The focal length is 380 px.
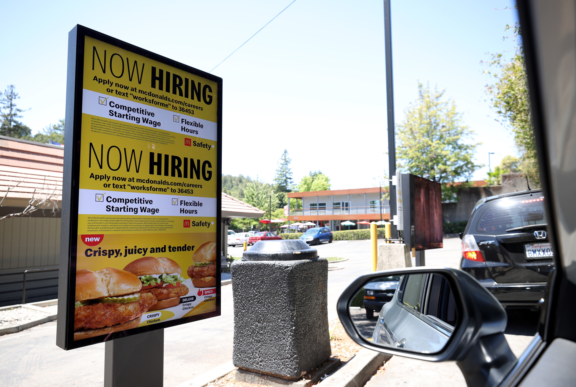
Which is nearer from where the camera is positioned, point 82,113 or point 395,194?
point 82,113

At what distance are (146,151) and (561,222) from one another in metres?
2.80

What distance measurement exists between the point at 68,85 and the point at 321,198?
55.0m

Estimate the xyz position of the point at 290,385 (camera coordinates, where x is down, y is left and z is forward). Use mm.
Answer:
(1810, -23, 3594)

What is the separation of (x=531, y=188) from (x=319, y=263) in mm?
2404

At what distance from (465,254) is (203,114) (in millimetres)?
2636

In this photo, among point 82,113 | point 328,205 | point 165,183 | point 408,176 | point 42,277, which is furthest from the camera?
point 328,205

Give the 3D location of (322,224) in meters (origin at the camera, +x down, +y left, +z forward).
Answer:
(4.69, -5.31, 57.97)

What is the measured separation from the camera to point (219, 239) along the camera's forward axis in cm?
362

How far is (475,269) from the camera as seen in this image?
7.86 feet

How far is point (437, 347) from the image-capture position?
139 centimetres

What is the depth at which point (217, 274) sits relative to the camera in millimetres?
3551

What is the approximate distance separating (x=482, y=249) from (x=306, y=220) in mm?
54828

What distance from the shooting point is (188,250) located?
334 centimetres

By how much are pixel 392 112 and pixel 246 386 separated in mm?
7272

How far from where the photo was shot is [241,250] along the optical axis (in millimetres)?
34688

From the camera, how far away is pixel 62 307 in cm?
251

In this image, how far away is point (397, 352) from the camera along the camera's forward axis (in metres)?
1.43

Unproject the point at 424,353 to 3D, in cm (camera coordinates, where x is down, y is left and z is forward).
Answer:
(57, -49, 136)

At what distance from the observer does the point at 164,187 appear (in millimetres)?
3135

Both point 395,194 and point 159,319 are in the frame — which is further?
point 395,194

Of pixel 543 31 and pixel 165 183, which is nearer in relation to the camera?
pixel 543 31

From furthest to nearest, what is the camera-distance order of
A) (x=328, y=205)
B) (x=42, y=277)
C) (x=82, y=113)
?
1. (x=328, y=205)
2. (x=42, y=277)
3. (x=82, y=113)
